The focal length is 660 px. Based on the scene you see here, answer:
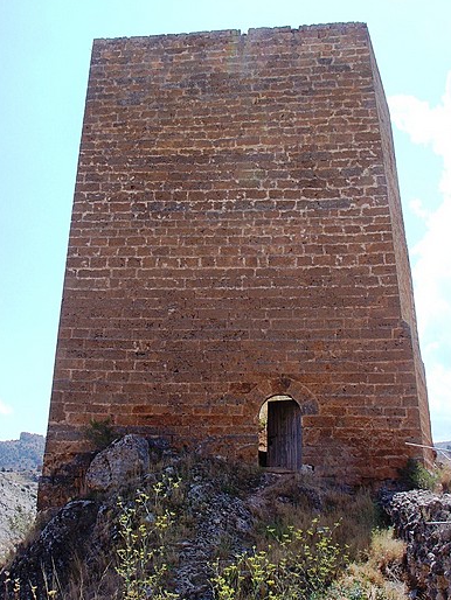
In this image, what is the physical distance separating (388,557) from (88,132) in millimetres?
7358

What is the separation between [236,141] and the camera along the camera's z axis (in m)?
9.82

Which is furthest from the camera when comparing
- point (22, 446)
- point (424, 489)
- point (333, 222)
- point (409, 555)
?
point (22, 446)

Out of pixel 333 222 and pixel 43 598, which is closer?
pixel 43 598

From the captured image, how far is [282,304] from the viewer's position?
8.97 metres

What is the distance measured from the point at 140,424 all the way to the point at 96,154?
164 inches

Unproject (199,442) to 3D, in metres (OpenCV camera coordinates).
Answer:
(-0.34, 1.86, 8.59)

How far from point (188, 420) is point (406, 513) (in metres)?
3.07

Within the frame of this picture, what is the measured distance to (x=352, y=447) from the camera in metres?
8.37

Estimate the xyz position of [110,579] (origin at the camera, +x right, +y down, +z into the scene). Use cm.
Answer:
(-109, 266, 628)

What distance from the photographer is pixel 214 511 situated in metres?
7.17

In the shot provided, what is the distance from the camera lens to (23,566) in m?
7.11

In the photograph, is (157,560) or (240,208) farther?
(240,208)

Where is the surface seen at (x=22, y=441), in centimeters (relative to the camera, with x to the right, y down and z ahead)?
(-2212, 1548, 7193)

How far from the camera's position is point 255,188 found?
31.3 ft

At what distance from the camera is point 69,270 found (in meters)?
9.48

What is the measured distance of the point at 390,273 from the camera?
8.89 metres

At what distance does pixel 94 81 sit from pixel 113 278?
11.2 feet

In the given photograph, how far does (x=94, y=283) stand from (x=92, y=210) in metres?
1.14

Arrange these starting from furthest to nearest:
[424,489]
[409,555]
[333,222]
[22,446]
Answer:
[22,446]
[333,222]
[424,489]
[409,555]

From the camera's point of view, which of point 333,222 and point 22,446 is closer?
point 333,222

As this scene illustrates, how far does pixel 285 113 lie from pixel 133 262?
3.18 m

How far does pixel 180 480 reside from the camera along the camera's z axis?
7.55 metres
